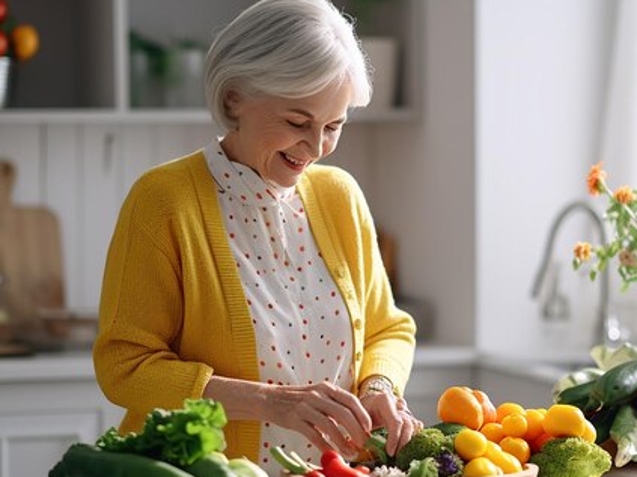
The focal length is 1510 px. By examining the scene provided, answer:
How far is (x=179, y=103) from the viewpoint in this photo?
4.26m

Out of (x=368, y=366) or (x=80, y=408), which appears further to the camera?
(x=80, y=408)

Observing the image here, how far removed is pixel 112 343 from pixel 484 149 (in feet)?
6.13

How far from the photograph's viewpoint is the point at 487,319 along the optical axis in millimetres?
4078

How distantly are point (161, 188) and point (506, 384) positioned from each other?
65.8 inches

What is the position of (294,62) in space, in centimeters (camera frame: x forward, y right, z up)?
(232, -4, 27)

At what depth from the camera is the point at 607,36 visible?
4.13m

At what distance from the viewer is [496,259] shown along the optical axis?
4.07 metres

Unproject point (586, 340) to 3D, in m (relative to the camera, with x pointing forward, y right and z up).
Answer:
(4.20, 0.75, -0.29)

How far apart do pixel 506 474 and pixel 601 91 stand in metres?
2.22

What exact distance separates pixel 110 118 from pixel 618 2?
141 cm

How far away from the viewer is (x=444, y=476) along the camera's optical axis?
209 cm

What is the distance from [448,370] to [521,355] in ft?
0.66

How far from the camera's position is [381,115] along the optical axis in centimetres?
423

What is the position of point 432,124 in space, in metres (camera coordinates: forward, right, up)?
(4.23, 0.32, 0.32)

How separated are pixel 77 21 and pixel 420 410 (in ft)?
4.99

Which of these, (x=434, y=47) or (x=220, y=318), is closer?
(x=220, y=318)

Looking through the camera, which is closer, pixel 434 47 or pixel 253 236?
pixel 253 236

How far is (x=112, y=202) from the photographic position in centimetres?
441

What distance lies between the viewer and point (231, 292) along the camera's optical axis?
244 cm

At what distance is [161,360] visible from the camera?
2.36 metres
